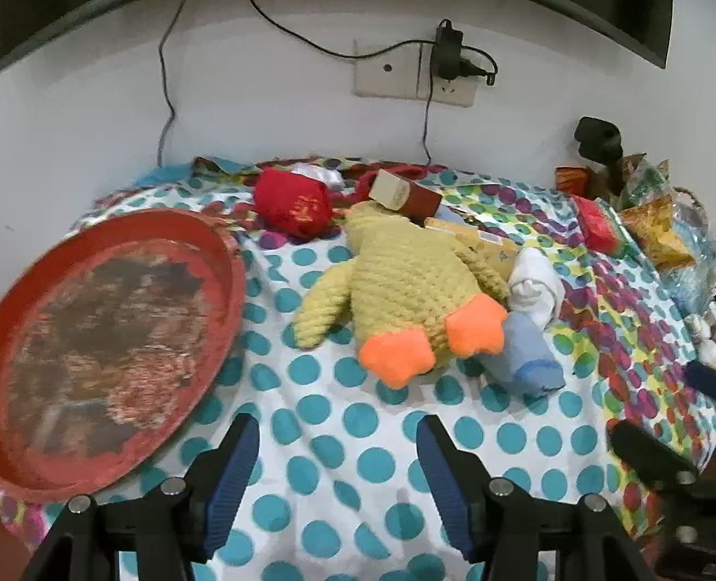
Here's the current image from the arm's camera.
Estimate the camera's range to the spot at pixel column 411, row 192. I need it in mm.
around 280 millimeters
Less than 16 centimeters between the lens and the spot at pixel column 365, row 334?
no
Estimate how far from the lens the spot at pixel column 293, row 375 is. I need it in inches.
around 8.9 inches
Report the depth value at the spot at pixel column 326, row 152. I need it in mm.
around 460 millimeters
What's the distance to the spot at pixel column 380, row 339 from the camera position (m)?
around 0.203 meters
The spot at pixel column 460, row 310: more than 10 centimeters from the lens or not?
yes
